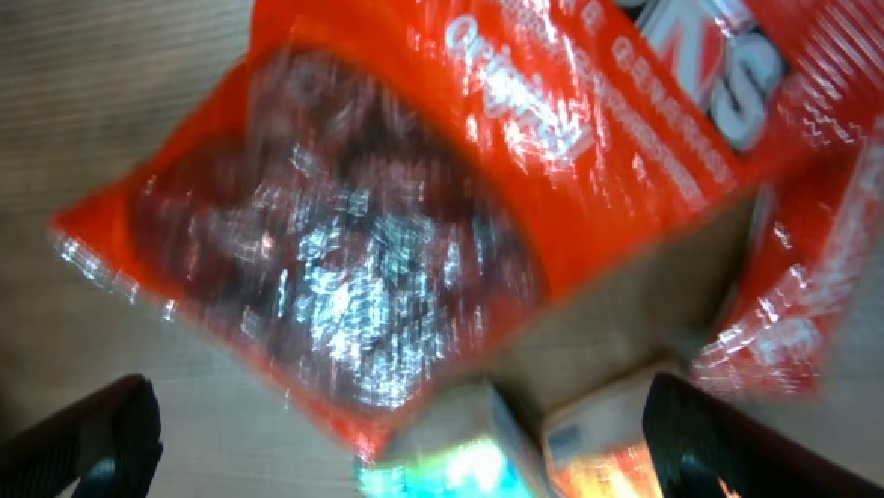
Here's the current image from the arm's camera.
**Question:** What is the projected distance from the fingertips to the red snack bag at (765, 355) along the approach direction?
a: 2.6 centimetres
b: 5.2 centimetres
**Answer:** a

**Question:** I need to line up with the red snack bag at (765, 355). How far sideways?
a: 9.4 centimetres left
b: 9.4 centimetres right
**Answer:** b

